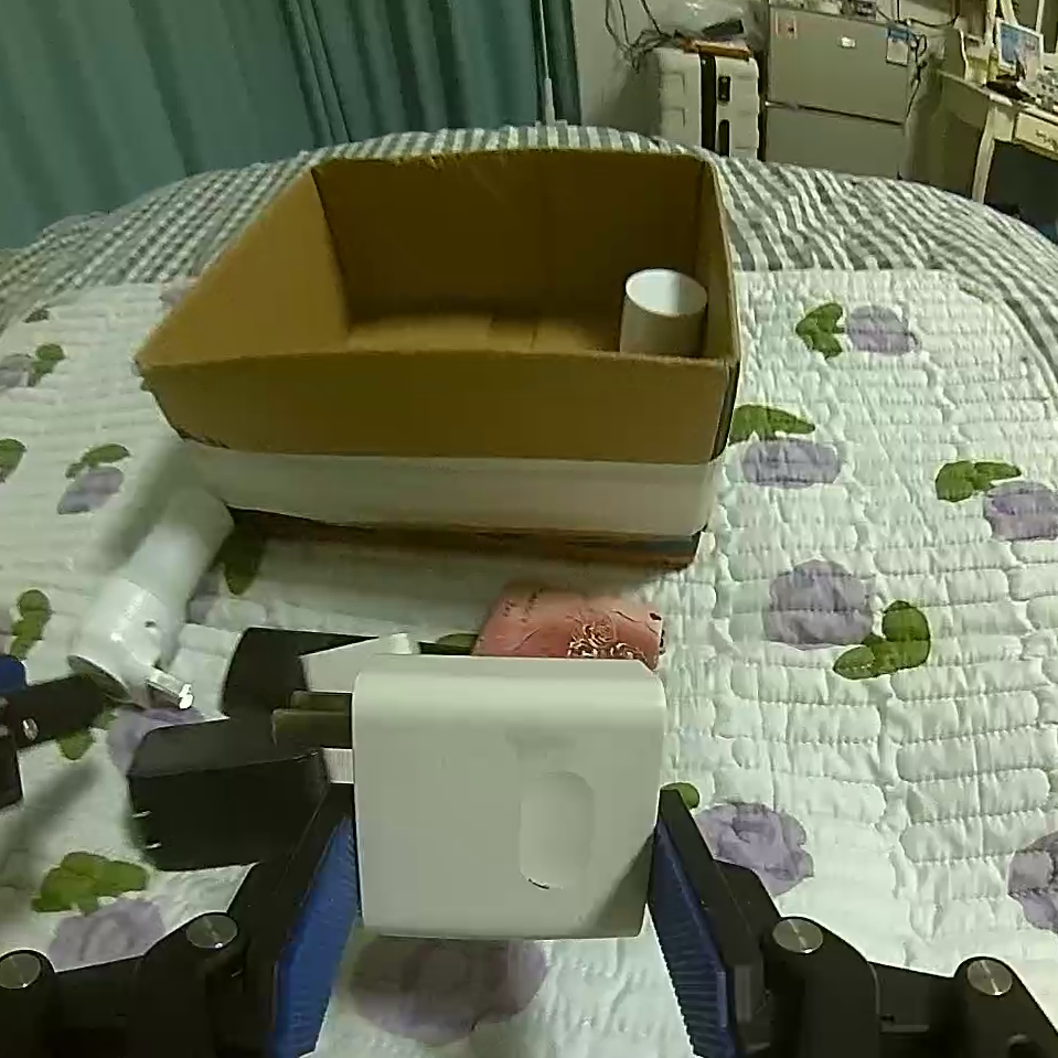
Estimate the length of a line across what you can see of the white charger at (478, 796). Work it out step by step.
Actual size: about 4.8 cm
Edge pixels: (355, 793), (656, 802)
Apparent size = sqrt((656 - 355)^2 + (802 - 793)^2) = 301 px
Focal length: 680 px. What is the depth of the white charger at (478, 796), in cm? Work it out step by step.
Depth = focal length * actual size / apparent size = 680 * 4.8 / 301 = 10.8 cm
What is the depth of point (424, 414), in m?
0.219
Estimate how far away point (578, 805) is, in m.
0.106
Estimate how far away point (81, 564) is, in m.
0.305
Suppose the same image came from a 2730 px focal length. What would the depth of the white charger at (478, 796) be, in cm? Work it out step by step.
Depth = focal length * actual size / apparent size = 2730 * 4.8 / 301 = 43.5 cm
